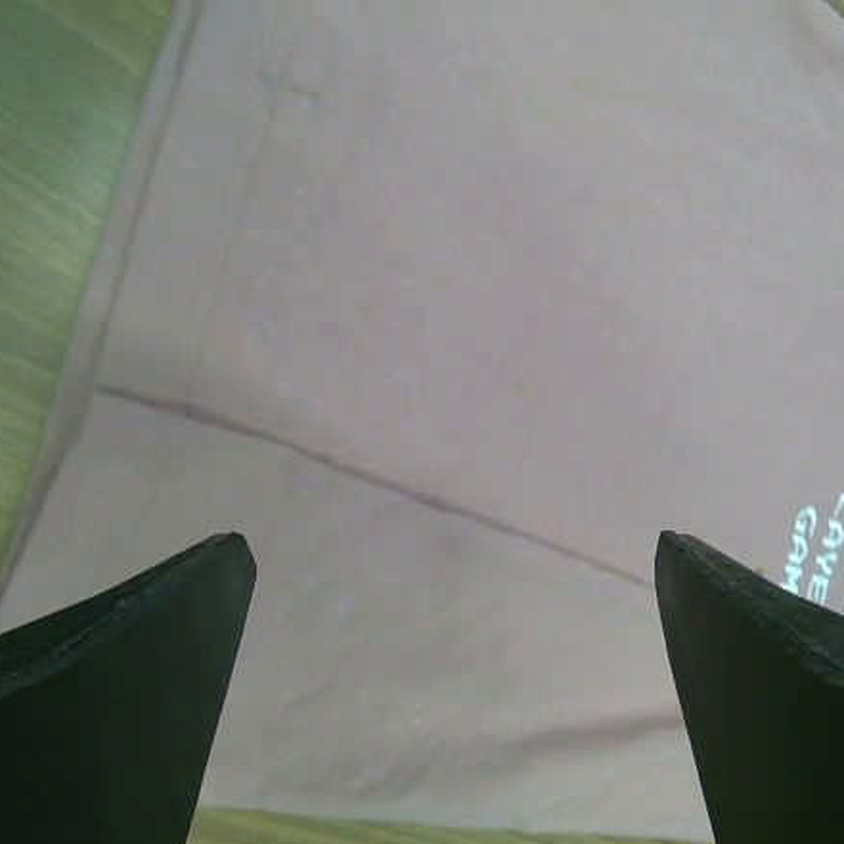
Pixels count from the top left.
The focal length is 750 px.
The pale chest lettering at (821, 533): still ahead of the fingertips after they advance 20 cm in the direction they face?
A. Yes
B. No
B.
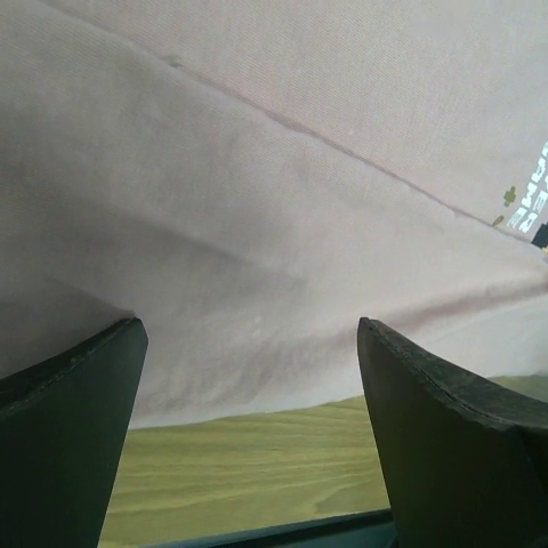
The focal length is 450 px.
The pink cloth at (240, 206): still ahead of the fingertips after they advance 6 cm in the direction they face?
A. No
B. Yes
A.
